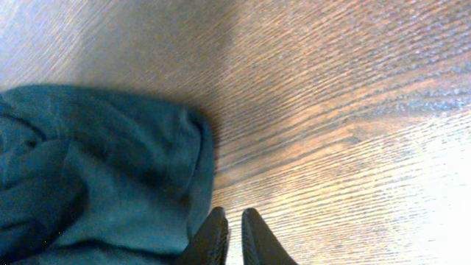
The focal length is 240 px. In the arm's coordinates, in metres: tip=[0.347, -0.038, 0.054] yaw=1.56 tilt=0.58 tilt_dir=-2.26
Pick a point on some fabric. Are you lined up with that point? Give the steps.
Fabric: at (107, 161)
Going straight down, the gripper lands at: (279, 179)
Error right in the image ≈ -0.158 m
Error up in the image ≈ -0.002 m
Image right, in the arm's axes = (cos(yaw), sin(yaw)) = (cos(1.56), sin(1.56)) = (0.011, 1.000)
Image up, in the arm's axes = (-sin(yaw), cos(yaw)) = (-1.000, 0.011)
Move = error right · image right + error up · image up = -0.158 · (0.011, 1.000) + (-0.002) · (-1.000, 0.011) = (0.000, -0.158) m
New position = tip + move = (0.347, -0.038) + (0.000, -0.158) = (0.347, -0.196) m
Length of the move = √(0.000² + (-0.158)²) = 0.158 m
Lined up (within 0.02 m)? 0.158 ≥ 0.02, so no
